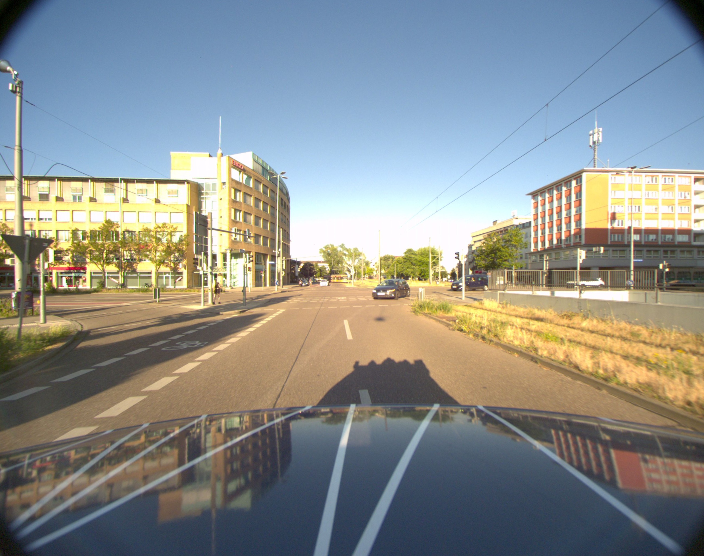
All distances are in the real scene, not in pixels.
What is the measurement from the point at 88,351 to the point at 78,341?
1822 millimetres

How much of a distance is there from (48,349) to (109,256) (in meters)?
47.0

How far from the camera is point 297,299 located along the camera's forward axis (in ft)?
68.6

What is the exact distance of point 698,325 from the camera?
220 inches

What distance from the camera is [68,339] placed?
760 cm

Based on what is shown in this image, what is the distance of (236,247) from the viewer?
42.7m

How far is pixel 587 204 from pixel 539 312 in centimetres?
5567

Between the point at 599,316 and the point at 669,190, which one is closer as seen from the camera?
the point at 599,316

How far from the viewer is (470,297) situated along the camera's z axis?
59.6 ft

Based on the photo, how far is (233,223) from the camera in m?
42.2

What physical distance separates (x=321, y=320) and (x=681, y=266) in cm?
7620

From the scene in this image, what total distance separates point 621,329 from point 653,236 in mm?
67187

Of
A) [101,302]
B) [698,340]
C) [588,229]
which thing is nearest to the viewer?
[698,340]

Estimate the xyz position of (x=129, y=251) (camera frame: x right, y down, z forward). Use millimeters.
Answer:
(-40307, -5337, 44605)

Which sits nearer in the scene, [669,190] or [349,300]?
[349,300]

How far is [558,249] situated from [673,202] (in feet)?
71.3

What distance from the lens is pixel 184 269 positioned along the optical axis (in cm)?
4498

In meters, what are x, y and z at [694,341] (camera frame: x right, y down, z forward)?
(7.77, 1.37, 5.63)

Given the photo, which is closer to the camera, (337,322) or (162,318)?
(337,322)

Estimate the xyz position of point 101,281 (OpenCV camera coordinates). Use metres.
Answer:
(-41.71, 0.10, 40.97)

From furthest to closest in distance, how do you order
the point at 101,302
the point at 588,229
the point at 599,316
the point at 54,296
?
the point at 588,229
the point at 54,296
the point at 101,302
the point at 599,316

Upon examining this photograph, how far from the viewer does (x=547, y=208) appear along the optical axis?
55959 mm

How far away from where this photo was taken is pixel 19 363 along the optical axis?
4958 mm
